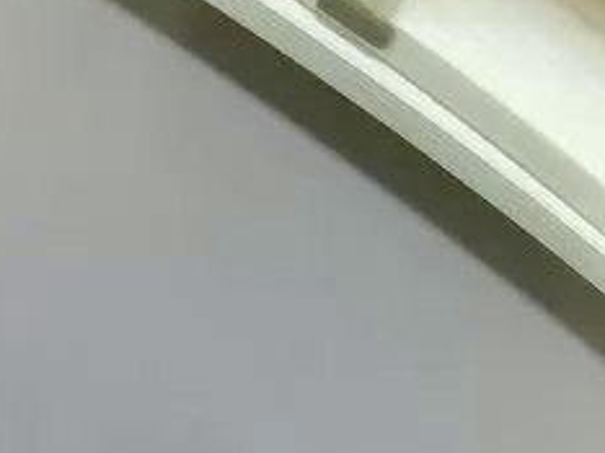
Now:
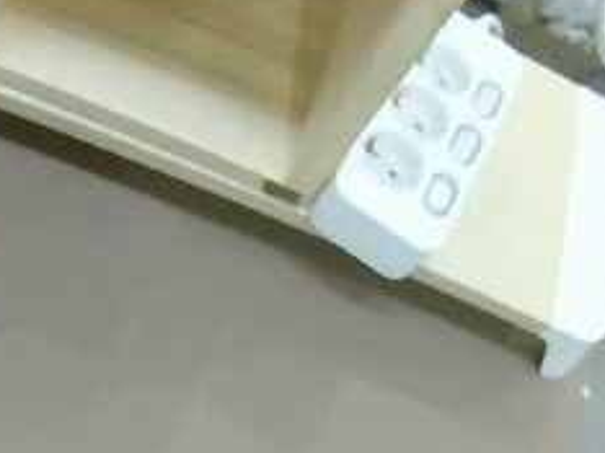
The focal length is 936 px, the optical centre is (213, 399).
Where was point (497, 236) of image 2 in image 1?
out of view
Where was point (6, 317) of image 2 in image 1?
out of view
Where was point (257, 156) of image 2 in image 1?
out of view
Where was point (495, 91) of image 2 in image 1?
out of view
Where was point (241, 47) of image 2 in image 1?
out of view
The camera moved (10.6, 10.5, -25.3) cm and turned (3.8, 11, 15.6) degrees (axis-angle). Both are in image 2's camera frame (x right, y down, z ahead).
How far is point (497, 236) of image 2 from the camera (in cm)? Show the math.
Match in image 1: out of view, so can't triangulate
Depth ≈ 54.2 cm
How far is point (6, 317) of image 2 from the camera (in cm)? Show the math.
Match in image 1: out of view, so can't triangulate
Depth ≈ 50.6 cm
